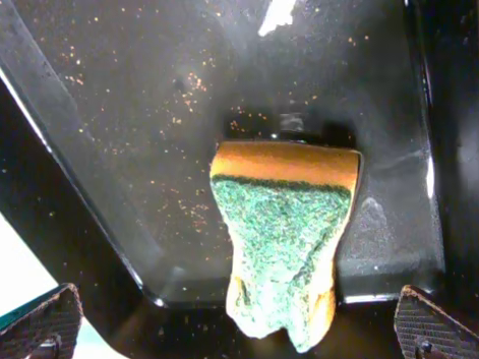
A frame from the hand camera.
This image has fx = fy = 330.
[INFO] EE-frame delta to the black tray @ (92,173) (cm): left 8, up 0, forward 9
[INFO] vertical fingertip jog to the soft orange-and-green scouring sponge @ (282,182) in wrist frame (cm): up 2
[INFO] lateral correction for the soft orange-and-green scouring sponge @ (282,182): right
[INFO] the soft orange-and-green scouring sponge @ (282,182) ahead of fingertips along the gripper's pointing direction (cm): 4
